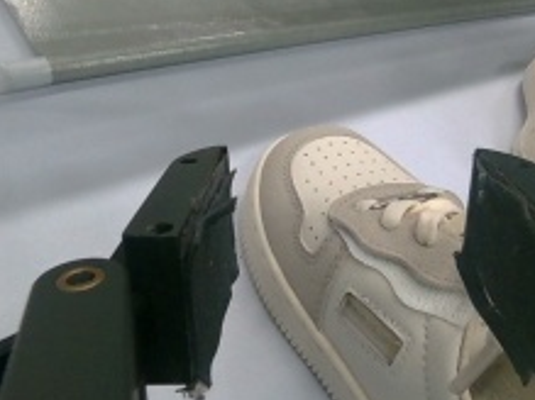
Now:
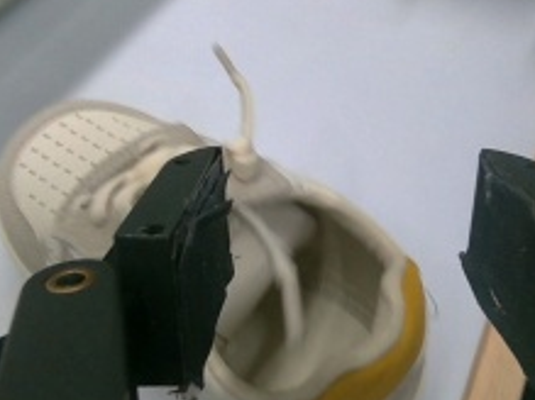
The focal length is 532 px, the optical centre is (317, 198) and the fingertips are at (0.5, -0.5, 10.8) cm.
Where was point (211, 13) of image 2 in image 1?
[438, 129]
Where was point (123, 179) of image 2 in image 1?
[413, 204]
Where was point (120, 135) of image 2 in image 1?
[393, 175]
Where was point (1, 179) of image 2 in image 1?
[281, 155]
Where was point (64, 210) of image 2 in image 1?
[341, 205]
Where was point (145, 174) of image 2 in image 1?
[434, 210]
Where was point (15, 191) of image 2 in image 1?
[294, 171]
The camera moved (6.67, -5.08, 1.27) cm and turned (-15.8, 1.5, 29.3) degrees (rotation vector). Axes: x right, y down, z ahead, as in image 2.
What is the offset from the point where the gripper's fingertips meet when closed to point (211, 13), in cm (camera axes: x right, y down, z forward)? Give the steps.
Same point in image 1: (438, 129)
Lens distortion: small
Without the rotation = (438, 129) rotated by (15.8, -1.5, -29.3) degrees = (342, -76)
Shift in x = 342 - 211 = 131 px
Pixels from centre = 342 - 317 = 25 px
Depth = (focal length * move right - pixels from centre * move ahead) / shift = (532 * 6.67 - 25 * 1.27) / 131 = (3548.44 - 31.75) / 131 = 3516.69 / 131 = 26.8 cm
Right of the camera = (x - centre x) * depth / focal length = (211 - 317) * 26.8 / 532 = -5.3 cm
Down from the camera = (y - centre y) * depth / focal length = (13 - 198) * 26.8 / 532 = -9.3 cm
From the fingertips = (right, down, depth) - fingertips = (-5.3, -9.3, 26.8) - (0.5, -0.5, 10.8) = (-5.8, -8.8, 16.0) cm
Would the fingertips close on that exact spot? no
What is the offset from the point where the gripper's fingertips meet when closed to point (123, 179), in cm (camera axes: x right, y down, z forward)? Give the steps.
Same point in image 1: (413, 204)
Lens distortion: small
Without the rotation = (413, 204) rotated by (15.8, -1.5, -29.3) degrees = (356, 13)
Shift in x = 356 - 123 = 233 px
Pixels from centre = 356 - 317 = 39 px
Depth = (focal length * move right - pixels from centre * move ahead) / shift = (532 * 6.67 - 39 * 1.27) / 233 = (3548.44 - 49.53) / 233 = 3498.91 / 233 = 15.0 cm
Right of the camera = (x - centre x) * depth / focal length = (123 - 317) * 15.0 / 532 = -5.5 cm
Down from the camera = (y - centre y) * depth / focal length = (179 - 198) * 15.0 / 532 = -0.5 cm
From the fingertips = (right, down, depth) - fingertips = (-5.5, -0.5, 15.0) - (0.5, -0.5, 10.8) = (-6.0, 0.0, 4.2) cm
Would the fingertips close on that exact spot? no
